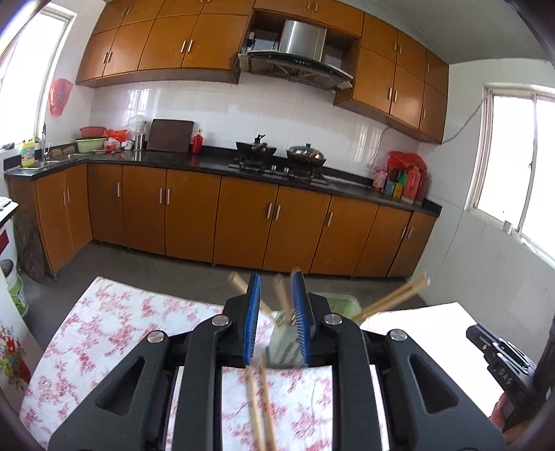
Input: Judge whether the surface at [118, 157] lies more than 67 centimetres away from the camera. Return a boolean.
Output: True
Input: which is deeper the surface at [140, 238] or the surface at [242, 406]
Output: The surface at [140, 238].
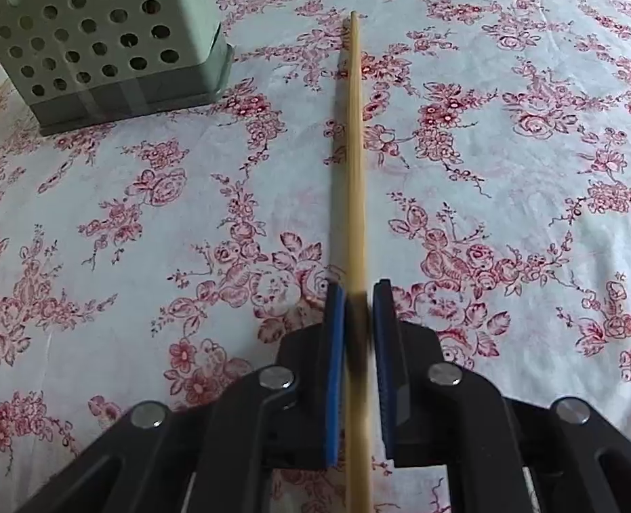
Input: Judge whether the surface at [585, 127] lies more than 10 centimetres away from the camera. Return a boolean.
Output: True
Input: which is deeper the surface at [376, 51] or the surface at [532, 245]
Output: The surface at [376, 51].
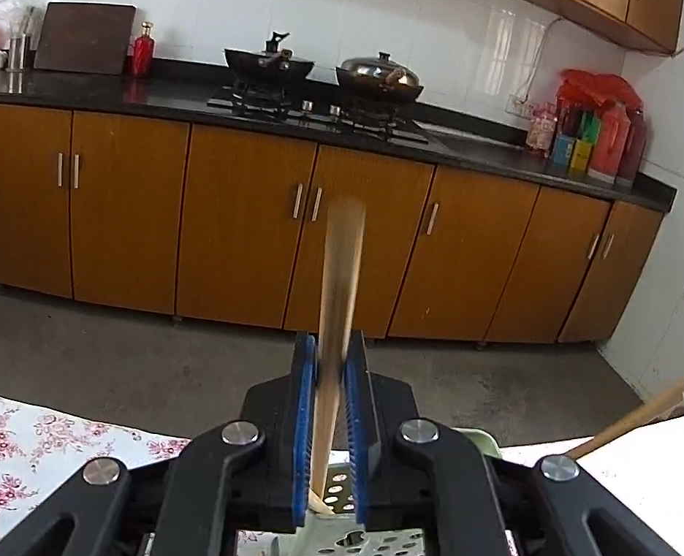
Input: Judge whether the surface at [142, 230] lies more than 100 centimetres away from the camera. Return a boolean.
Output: True
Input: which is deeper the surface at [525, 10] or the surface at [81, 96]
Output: The surface at [525, 10].
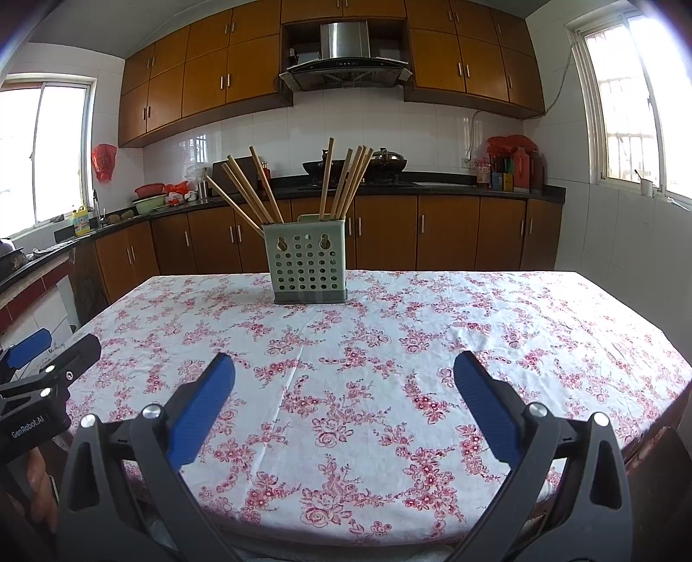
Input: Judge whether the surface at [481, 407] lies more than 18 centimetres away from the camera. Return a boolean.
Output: False
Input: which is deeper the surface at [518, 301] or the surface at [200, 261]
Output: The surface at [200, 261].
